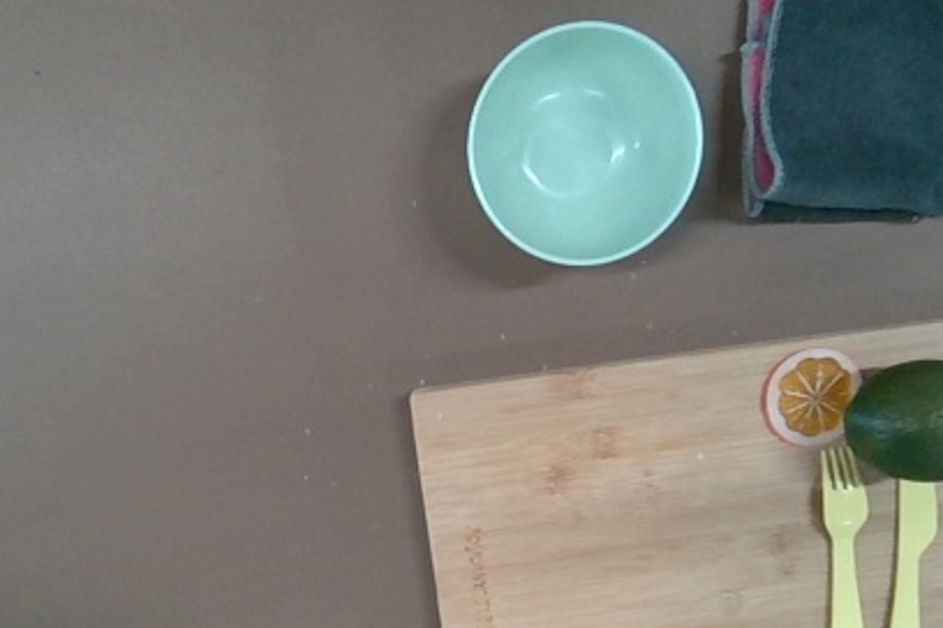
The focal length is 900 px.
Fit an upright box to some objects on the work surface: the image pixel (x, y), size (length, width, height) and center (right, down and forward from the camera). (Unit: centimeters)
- mint green bowl: [585, 141]; [11.9, 11.6, 4.8]; [5.7, -8.8, 50.7] cm

